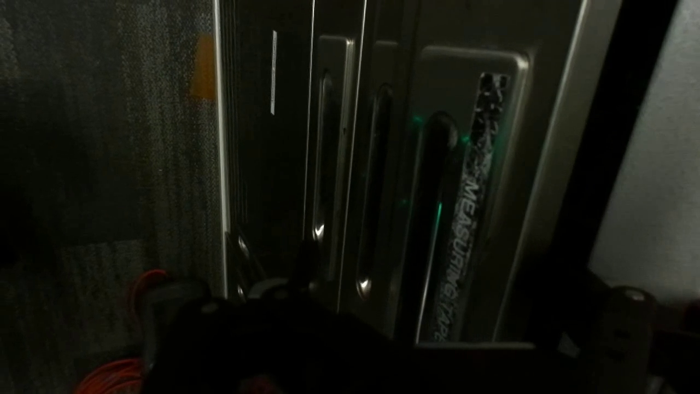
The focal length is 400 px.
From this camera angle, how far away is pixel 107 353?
3.403ft

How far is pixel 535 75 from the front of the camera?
124 mm

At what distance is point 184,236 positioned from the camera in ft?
3.37

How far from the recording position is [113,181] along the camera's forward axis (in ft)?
2.97

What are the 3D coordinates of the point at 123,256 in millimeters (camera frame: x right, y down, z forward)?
(-552, 137, 972)

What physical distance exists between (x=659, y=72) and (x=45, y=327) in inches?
47.21

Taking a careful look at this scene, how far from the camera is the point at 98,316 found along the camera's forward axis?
3.252 ft

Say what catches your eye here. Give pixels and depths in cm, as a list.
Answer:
- long handle [429, 268]: 17.3 cm

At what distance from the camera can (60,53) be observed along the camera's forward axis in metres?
0.79

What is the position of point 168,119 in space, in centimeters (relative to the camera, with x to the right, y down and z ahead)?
(-41.9, -18.3, 91.7)

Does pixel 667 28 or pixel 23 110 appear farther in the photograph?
pixel 23 110

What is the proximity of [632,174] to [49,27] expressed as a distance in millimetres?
980

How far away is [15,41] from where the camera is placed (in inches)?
29.61

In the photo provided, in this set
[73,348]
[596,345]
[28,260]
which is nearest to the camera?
[596,345]

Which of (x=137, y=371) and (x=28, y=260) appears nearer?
(x=28, y=260)

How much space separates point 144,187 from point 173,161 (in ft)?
0.29

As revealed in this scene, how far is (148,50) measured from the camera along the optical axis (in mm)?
856

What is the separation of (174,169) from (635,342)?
1.00 meters
